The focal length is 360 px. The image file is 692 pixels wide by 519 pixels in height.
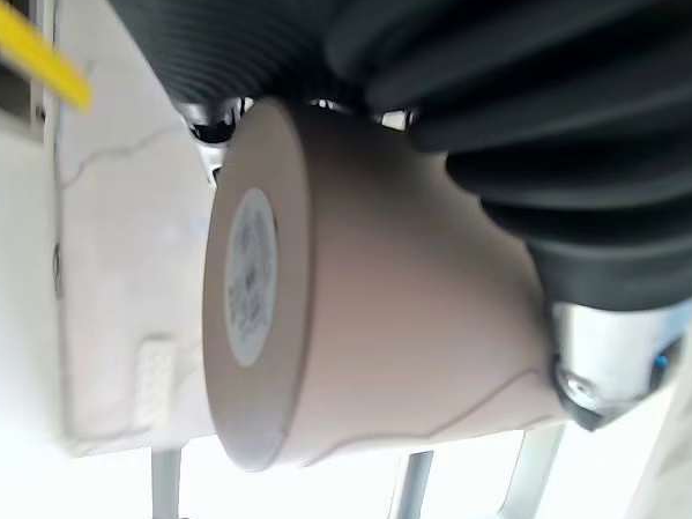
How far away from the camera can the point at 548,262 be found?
0.232 ft

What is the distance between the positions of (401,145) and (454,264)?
3.2cm

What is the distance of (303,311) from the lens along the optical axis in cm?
6.0

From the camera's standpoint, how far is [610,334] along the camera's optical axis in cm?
7.1

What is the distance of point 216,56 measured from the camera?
0.259ft

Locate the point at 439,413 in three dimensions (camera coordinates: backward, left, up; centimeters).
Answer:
(-7.2, -1.9, -3.2)

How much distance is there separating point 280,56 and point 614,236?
7.2 cm

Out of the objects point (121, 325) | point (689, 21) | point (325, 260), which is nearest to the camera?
point (689, 21)

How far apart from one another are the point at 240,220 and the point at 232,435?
52mm

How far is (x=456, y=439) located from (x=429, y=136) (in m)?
0.068

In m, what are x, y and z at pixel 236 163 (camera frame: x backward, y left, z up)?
(-0.095, 0.028, 0.025)

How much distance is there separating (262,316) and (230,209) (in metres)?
0.040

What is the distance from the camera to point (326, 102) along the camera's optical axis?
0.100 metres

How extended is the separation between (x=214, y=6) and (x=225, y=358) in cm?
7.2

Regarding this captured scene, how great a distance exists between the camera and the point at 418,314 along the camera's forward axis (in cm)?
6.7

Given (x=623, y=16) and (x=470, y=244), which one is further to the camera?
(x=470, y=244)

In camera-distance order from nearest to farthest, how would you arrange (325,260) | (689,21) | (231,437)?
1. (689,21)
2. (325,260)
3. (231,437)

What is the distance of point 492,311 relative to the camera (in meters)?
0.077

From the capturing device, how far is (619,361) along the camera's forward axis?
0.072m

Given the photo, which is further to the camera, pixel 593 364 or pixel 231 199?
pixel 231 199

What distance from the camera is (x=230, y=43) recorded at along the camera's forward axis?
0.244 ft

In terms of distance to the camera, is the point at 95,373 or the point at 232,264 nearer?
the point at 232,264

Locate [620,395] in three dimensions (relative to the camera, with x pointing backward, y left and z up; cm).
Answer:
(-7.7, -6.0, -3.0)
